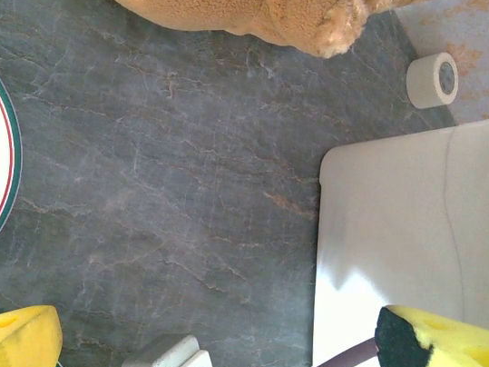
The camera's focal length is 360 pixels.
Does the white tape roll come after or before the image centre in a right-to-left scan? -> before
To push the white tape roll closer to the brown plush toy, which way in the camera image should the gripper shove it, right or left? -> left
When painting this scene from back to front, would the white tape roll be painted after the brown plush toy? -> no
